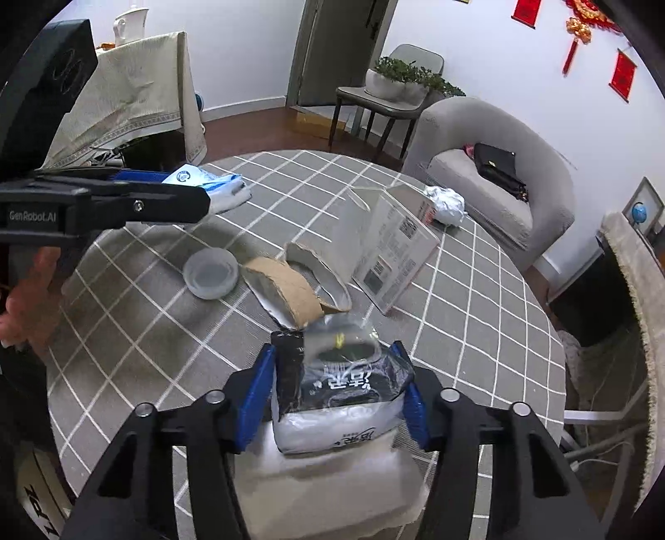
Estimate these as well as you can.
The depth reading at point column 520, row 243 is 0.77 m.
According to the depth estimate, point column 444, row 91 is 0.97 m from the camera.
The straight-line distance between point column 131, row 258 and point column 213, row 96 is 2.07 m.
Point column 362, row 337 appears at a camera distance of 0.12 m.
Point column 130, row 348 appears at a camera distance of 0.13 m.
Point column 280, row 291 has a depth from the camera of 0.14 m.
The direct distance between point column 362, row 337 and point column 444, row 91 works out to 1.45 m.
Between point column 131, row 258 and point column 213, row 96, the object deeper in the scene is point column 213, row 96.
